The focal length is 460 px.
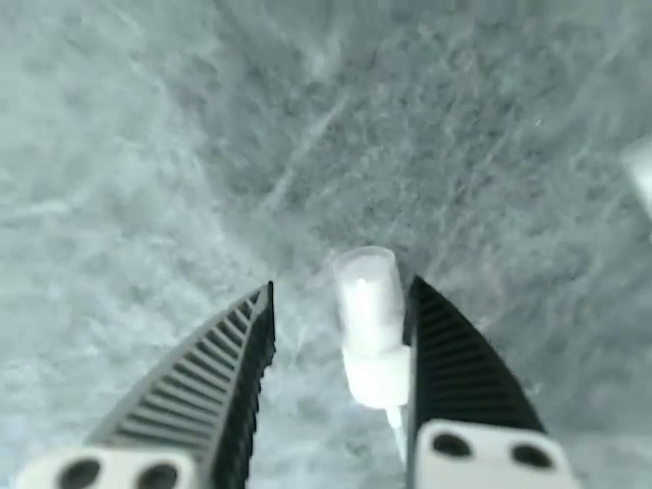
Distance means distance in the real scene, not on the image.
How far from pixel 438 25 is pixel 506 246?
0.199 ft

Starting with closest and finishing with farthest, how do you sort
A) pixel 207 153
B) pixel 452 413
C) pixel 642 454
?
1. pixel 452 413
2. pixel 207 153
3. pixel 642 454

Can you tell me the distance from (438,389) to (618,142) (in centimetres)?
8.1

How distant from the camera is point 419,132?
0.12 metres

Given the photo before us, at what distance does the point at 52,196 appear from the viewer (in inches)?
4.78

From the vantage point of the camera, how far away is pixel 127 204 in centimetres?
12.3

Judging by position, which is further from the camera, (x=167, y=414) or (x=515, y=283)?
(x=515, y=283)

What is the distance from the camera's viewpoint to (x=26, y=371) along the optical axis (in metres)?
0.14

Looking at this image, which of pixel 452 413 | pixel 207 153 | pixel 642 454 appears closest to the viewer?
pixel 452 413

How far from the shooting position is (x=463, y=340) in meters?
0.10

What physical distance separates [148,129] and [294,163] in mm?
37

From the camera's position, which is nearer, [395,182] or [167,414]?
[167,414]

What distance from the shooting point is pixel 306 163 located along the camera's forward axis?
118 mm

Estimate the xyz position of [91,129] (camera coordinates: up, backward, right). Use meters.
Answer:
(0.029, -0.114, -0.058)

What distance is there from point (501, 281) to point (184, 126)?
0.10m

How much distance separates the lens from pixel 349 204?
123 millimetres

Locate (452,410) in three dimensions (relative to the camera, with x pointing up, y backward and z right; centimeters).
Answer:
(-3.0, -8.5, 2.3)

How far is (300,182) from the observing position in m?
0.12

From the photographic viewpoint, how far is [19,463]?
16.3 cm

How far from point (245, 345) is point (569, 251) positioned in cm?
9.3

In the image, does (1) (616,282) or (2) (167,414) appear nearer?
(2) (167,414)

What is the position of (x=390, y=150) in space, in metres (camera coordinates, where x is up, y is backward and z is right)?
(0.025, -0.117, 0.017)

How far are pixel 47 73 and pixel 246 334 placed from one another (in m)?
0.08
